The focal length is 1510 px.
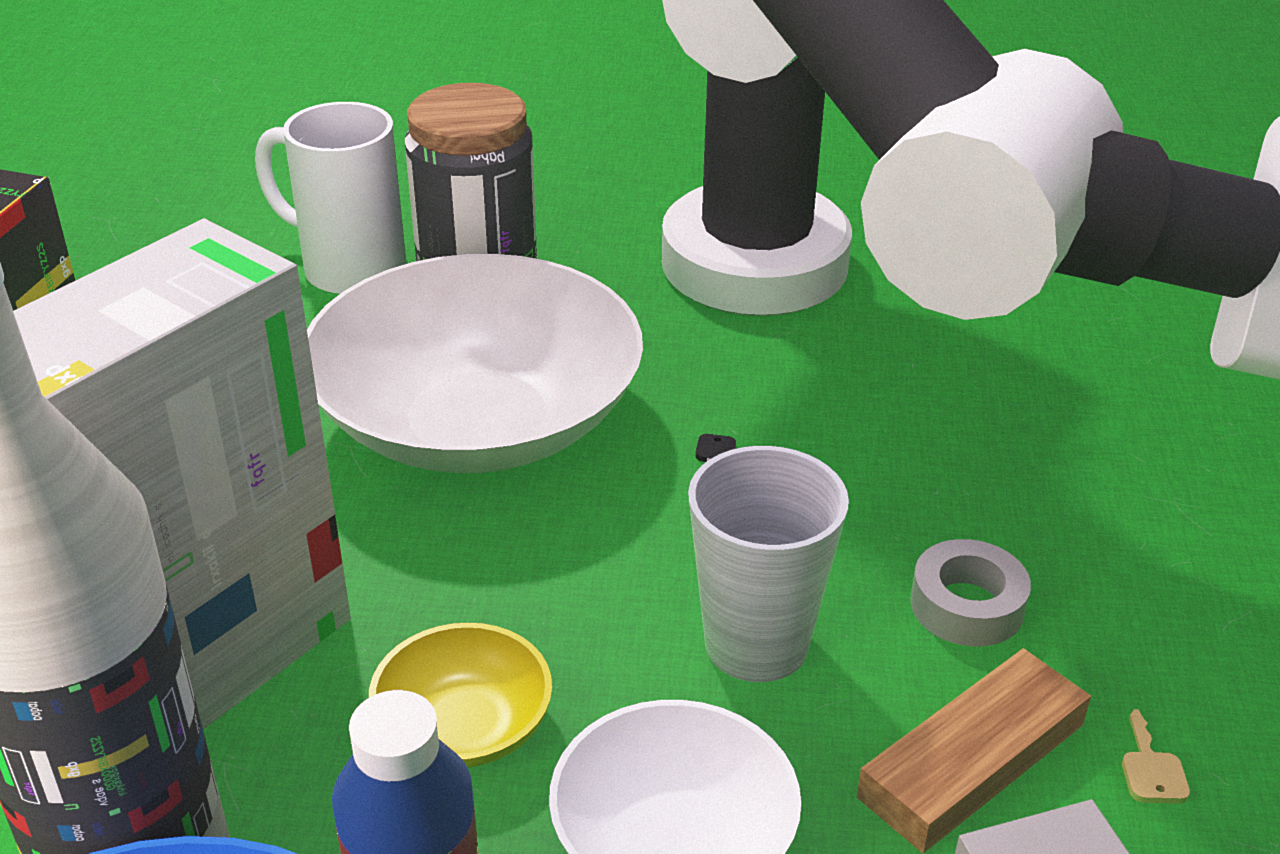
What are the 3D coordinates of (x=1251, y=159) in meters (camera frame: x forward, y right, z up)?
(1.119, 0.452, 0.198)

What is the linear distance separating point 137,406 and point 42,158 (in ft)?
2.01

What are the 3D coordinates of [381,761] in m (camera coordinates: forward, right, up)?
(0.517, -0.088, -0.114)

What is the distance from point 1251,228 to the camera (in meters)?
0.71

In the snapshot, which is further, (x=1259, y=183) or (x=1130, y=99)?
(x=1130, y=99)

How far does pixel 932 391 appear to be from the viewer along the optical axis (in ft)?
2.91

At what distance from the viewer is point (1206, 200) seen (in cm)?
70.3

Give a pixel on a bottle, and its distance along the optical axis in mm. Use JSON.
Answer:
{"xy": [402, 783], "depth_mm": 526}

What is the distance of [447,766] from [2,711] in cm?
15.1

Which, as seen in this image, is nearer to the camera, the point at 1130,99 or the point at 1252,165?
the point at 1252,165

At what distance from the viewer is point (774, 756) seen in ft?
2.09

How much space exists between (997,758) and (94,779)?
0.36 meters

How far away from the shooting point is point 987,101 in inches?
26.75

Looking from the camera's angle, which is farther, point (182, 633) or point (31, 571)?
point (182, 633)

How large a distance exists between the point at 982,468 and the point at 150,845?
0.48 meters

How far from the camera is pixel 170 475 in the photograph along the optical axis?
23.71 inches

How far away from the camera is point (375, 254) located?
0.95 m

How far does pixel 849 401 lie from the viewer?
87.9cm
